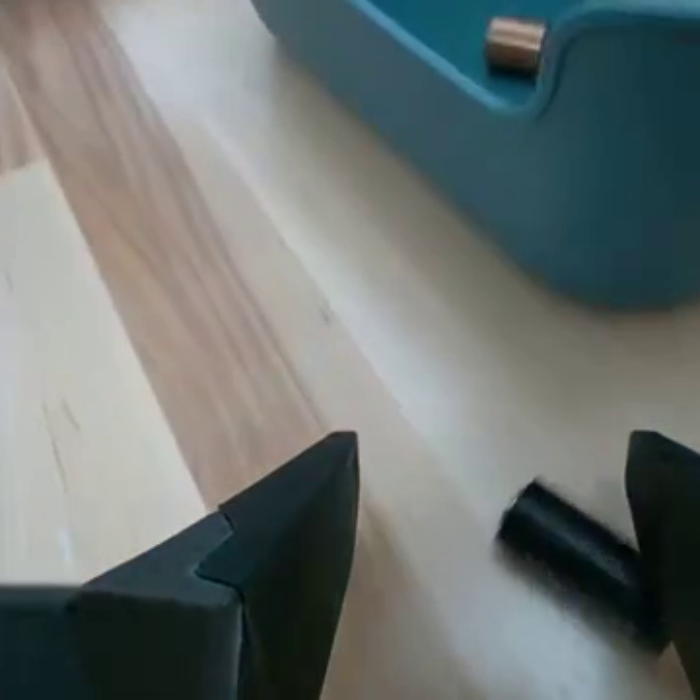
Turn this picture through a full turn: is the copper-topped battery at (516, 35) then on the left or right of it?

Right

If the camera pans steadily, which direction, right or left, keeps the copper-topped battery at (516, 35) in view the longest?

Right

